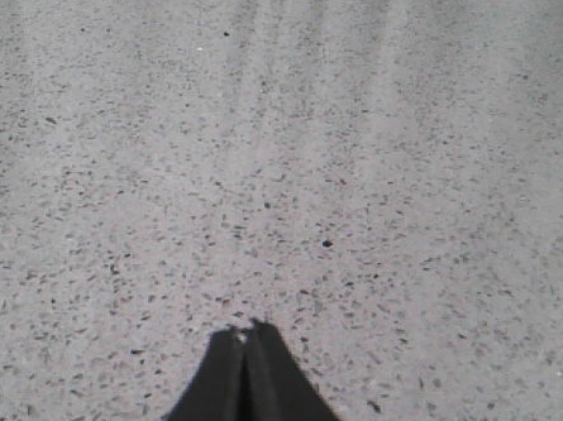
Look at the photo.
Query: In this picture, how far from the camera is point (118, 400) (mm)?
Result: about 153 millimetres
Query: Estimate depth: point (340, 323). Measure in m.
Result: about 0.180 metres
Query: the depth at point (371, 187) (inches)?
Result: about 9.3 inches
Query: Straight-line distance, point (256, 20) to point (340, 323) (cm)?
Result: about 23.0 centimetres
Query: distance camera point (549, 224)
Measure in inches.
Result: about 9.0 inches
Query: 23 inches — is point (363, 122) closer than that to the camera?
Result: yep
